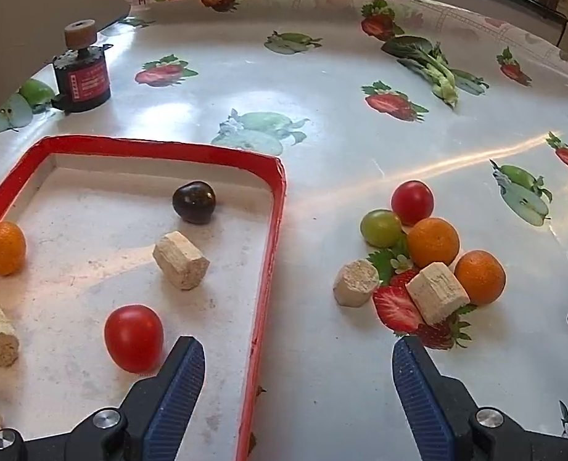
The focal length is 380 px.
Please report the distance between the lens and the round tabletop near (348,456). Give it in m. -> 0.163 m
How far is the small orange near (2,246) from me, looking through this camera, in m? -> 0.194 m
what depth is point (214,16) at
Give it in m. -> 0.542 m
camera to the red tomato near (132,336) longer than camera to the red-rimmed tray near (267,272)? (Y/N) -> N
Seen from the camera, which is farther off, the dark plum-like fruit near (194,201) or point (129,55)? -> Point (129,55)
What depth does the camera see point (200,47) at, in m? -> 0.469 m
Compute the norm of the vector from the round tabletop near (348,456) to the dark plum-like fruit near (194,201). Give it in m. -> 0.178 m
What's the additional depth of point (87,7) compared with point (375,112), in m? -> 0.806 m
